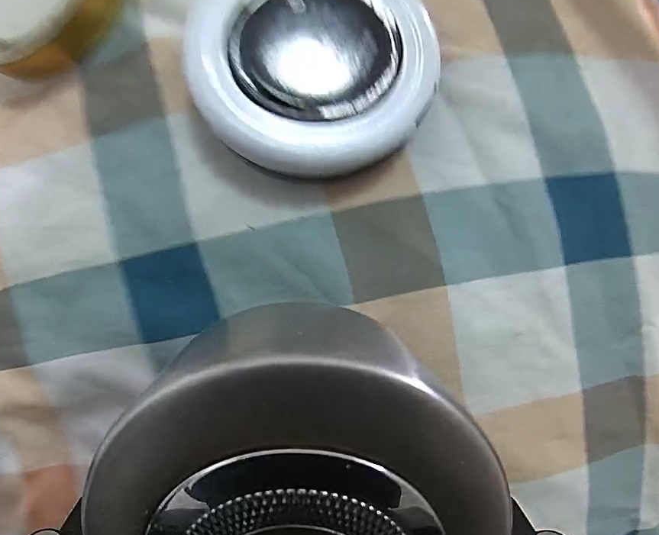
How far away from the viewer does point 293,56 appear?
0.11 meters

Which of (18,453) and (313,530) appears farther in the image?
(18,453)

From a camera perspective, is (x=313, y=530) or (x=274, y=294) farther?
(x=274, y=294)

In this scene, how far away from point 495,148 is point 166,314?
0.10m

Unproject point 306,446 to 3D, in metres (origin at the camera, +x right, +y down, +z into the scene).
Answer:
(-0.003, 0.025, 0.063)

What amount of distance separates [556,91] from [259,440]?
128 millimetres

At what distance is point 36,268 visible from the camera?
12.2 centimetres

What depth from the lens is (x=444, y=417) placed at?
0.215 ft

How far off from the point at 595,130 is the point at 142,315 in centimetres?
14.7

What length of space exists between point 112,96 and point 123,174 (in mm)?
25

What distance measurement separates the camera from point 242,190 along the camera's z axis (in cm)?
12.4

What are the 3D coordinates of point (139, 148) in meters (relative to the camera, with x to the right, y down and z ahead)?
(-0.053, -0.035, 0.123)

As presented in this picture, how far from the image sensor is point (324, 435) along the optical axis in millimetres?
64

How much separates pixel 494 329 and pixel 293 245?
0.06m

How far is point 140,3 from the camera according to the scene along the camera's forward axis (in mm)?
120

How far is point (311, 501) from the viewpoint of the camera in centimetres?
6.1

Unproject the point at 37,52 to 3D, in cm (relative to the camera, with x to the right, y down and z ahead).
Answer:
(-8.3, -6.7, 10.8)

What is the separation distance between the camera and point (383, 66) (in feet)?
0.38

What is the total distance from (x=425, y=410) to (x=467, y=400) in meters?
0.07

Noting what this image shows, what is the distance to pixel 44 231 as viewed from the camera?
0.12 meters
